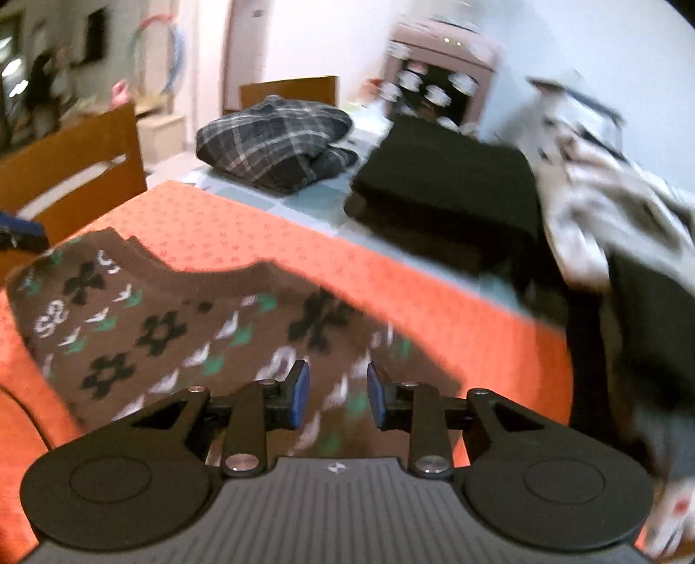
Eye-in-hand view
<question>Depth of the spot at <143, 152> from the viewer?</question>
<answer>About 83.9 in from the camera.</answer>
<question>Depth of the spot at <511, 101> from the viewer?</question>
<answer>About 28.5 in from the camera.</answer>
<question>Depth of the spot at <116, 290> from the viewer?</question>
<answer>About 9.9 in from the camera.</answer>
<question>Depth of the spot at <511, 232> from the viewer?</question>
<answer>About 12.1 in from the camera.</answer>
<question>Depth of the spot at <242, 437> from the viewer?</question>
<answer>About 2.5 in from the camera.</answer>
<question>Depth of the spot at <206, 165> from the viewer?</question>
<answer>About 19.9 in from the camera.</answer>
